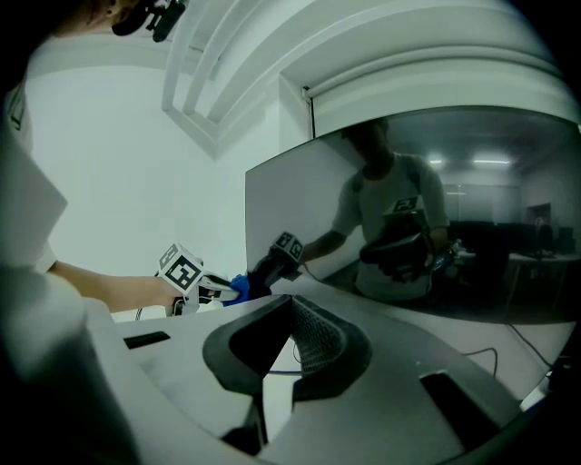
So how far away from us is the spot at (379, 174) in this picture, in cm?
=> 12.5 cm
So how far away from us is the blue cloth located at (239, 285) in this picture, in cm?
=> 32.7 cm
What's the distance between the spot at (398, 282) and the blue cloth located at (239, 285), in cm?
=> 33.6 cm
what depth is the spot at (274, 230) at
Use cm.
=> 25.9 cm
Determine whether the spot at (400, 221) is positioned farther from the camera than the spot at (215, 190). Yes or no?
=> no
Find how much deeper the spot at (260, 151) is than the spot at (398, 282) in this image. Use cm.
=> 46.9 cm
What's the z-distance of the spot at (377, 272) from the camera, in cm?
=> 13.8 cm
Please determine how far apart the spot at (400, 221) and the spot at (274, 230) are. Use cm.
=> 20.1 cm
